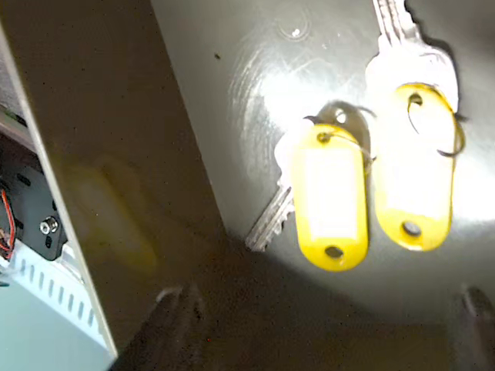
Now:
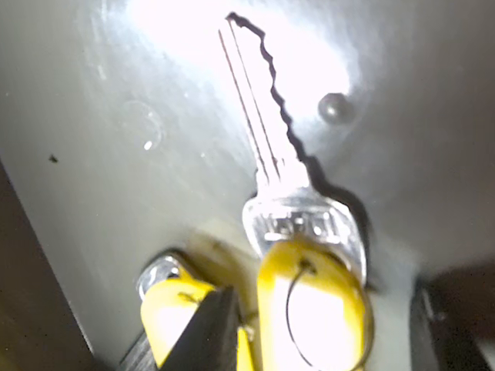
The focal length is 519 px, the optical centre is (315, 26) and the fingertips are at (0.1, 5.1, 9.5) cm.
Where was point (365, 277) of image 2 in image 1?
[456, 106]
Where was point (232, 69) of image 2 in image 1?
out of view
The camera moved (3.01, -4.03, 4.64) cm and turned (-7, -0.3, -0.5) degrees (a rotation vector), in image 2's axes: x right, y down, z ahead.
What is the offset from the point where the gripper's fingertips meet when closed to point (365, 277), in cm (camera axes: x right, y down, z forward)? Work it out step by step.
Same point in image 1: (456, 106)
Lens distortion: small
Without the rotation = (456, 106) rotated by (7, 0.3, 0.5) degrees = (457, 43)
Shift in y = 43 - 277 = -234 px
Pixels from centre = 43 - 26 = 17 px
Depth = (focal length * move down - pixels from centre * move ahead) / shift = (519 * (-4.03) - 17 * 4.64) / (-234) = (-2091.57 - 78.88) / (-234) = -2170.45 / (-234) = 9.3 cm
Right of the camera ~ 0.9 cm
Down from the camera ~ 4.2 cm
Offset = (right, down, depth) - fingertips = (0.9, 4.2, 9.3) - (0.1, 5.1, 9.5) = (0.8, -0.9, -0.2) cm
If I closed now, would that point be between the fingertips? yes
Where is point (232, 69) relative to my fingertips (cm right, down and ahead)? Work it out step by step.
Same point in image 1: out of view, so can't triangulate
Estimated depth ~ 9.4 cm
Right of the camera = (x - centre x) * depth / focal length = (232 - 315) * 9.4 / 519 = -1.5 cm
Down from the camera = (y - centre y) * depth / focal length = (69 - 26) * 9.4 / 519 = 0.8 cm
Offset = (right, down, depth) - fingertips = (-1.5, 0.8, 9.4) - (0.1, 5.1, 9.5) = (-1.6, -4.3, -0.1) cm
If I closed now, would that point be between the fingertips? no
